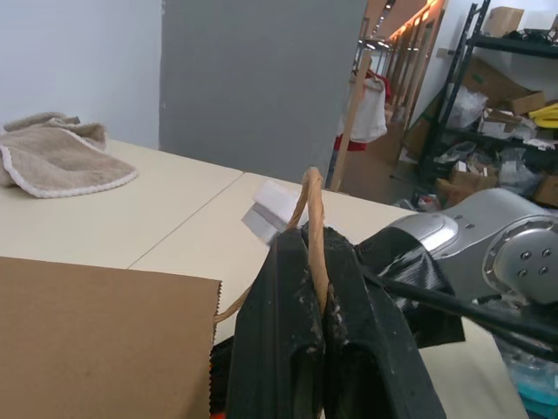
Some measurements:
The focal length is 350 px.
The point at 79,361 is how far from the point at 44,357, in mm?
12 millimeters
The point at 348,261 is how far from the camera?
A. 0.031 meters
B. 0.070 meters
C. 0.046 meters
B. 0.070 meters
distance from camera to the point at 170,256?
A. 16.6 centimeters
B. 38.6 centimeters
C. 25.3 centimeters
B. 38.6 centimeters
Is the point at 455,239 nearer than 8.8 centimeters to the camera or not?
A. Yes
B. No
B. No
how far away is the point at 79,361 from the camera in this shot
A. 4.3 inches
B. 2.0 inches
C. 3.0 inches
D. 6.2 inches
A. 4.3 inches
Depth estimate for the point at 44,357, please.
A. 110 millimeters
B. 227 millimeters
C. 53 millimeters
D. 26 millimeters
A. 110 millimeters
